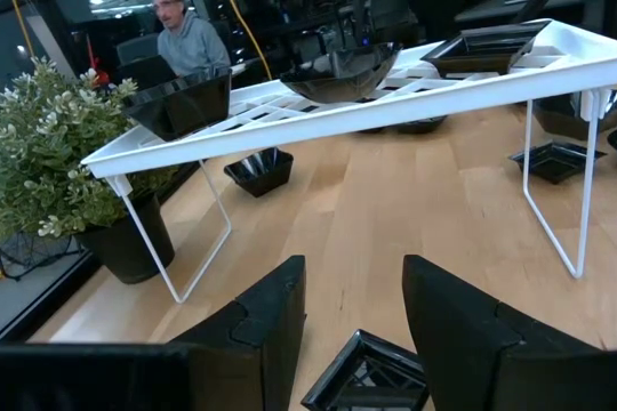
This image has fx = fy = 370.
For alignment with the tray @ x=408, y=97, the direction of travel is right.
To grasp the small square plate @ x=368, y=371, the jaws have to slide right.
Along the tool axis, the small square plate @ x=368, y=371 sits beyond the tool tip by 0.09 metres.
Along where the gripper points, the separation between its tips and the tray @ x=408, y=97 is 0.11 metres.
